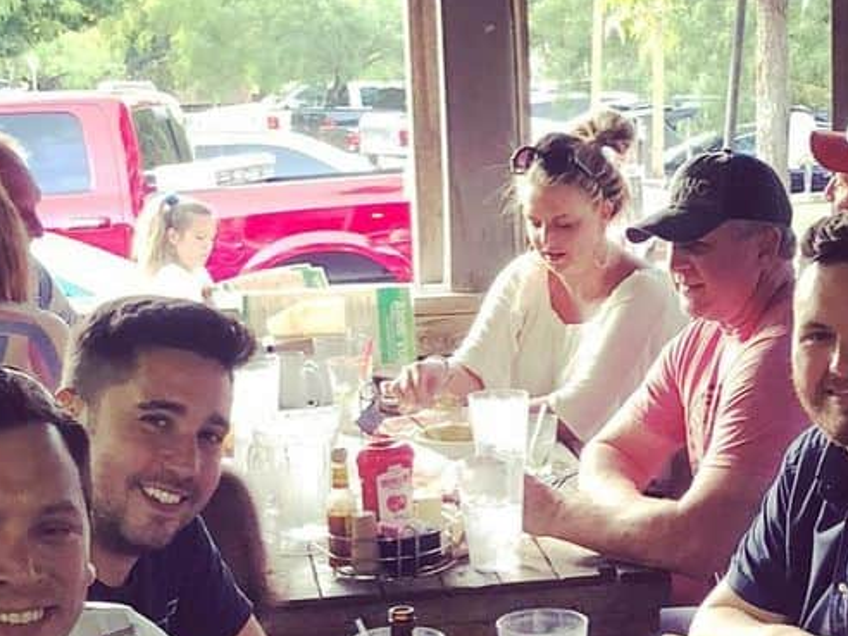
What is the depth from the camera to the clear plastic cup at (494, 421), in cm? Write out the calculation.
Edge pixels: (500, 392), (500, 456)
True span parallel to the image plane ≈ 14.0 cm
Span in pixels = 456 - 392 = 64 px
Focal length ≈ 1790 px
Depth = focal length · true span / span in pixels = 1790 · 14.0 / 64 = 391.6 cm
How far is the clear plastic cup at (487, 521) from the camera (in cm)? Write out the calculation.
Edge pixels: (492, 450), (491, 573)
True span parallel to the image plane ≈ 24.4 cm
Span in pixels = √((492 - 491)² + (573 - 450)²) = 123 px
Depth = focal length · true span / span in pixels = 1790 · 24.4 / 123 = 355.1 cm
